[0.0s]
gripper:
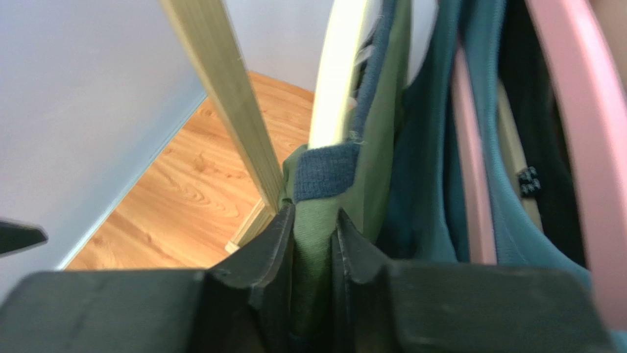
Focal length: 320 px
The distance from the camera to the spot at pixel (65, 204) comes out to 590 millimeters.
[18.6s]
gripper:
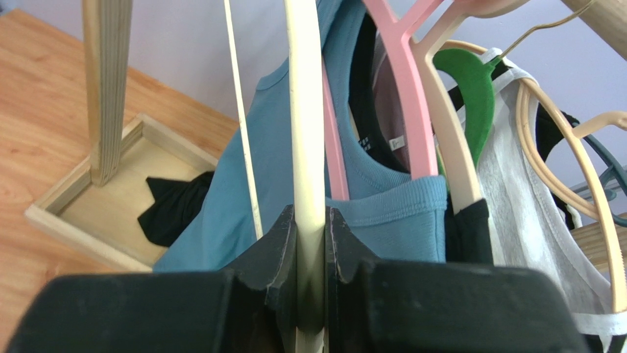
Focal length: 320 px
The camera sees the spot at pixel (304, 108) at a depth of 110 millimeters.
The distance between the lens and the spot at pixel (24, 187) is 470 millimeters.
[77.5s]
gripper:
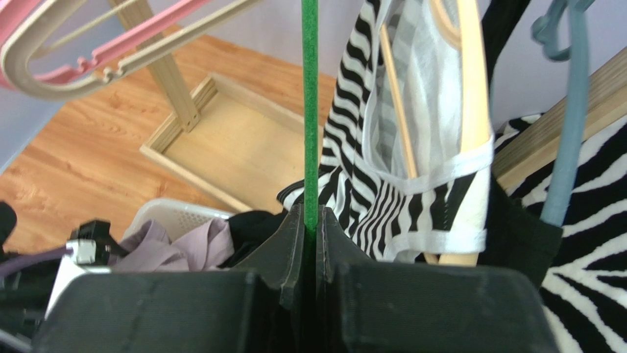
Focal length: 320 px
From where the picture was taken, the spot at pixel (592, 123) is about 208 millimeters away.
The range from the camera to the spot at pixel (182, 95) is 616 millimeters.
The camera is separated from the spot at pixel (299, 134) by 699 millimeters.
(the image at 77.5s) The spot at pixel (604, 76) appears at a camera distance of 214 millimeters.
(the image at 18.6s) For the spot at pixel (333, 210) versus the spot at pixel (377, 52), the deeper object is the spot at pixel (377, 52).
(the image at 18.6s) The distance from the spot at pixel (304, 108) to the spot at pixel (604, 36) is 205 millimeters.
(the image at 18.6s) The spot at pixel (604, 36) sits 189 millimeters from the camera.
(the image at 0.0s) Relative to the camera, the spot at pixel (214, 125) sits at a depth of 710 millimeters.
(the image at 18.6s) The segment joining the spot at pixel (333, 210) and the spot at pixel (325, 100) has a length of 195 millimeters.
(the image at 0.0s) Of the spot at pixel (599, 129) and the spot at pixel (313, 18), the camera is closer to the spot at pixel (599, 129).
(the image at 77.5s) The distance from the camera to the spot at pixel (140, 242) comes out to 497 millimeters.
